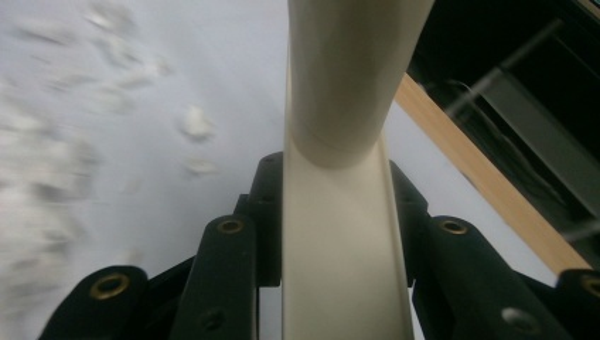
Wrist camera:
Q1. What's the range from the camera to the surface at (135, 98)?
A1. Approx. 21.5 centimeters.

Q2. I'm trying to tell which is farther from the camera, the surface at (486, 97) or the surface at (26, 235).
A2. The surface at (486, 97).

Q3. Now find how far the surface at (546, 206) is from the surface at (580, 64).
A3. Approx. 66.7 centimeters.

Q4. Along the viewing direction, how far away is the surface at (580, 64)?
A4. Approx. 111.7 centimeters.

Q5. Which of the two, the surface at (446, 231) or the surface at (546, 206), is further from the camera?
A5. The surface at (546, 206).

